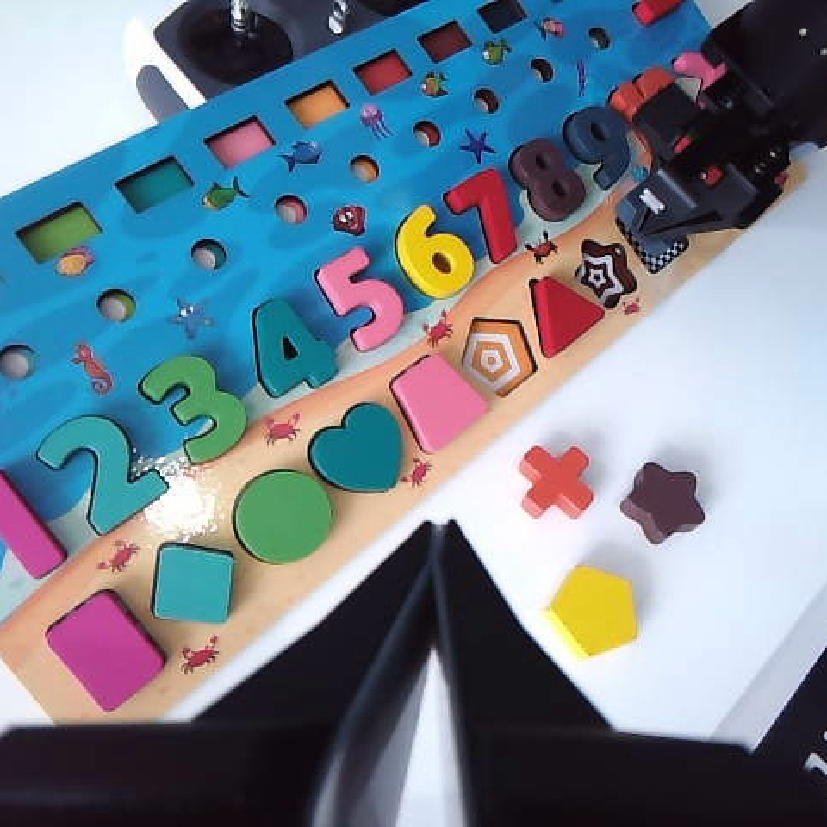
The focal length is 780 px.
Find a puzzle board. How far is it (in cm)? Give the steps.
Location: (159, 326)
Edge pixels: (173, 120), (458, 465)
Apparent size = √((458 − 173)² + (465 − 120)²) = 447 px
Physical size ≈ 17.6 cm
Depth = focal length × physical size / apparent size = 780 × 17.6 / 447 = 30.7 cm
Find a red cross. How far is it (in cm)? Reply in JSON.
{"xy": [557, 478], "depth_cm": 32.4}
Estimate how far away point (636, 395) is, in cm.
36.0
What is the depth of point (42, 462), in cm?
26.4
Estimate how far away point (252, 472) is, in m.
0.29
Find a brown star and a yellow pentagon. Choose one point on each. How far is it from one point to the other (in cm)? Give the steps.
Brown star: pixel (660, 503), depth ≈ 32.5 cm
Yellow pentagon: pixel (591, 610), depth ≈ 30.0 cm
Offset in the image plane ≈ 5.0 cm
Depth offset = 32.5 − 30.0 = 2.5 cm
Total distance = √(offset in the image plane² + depth offset²) = √(5.0² + 2.5²) = 5.6 cm
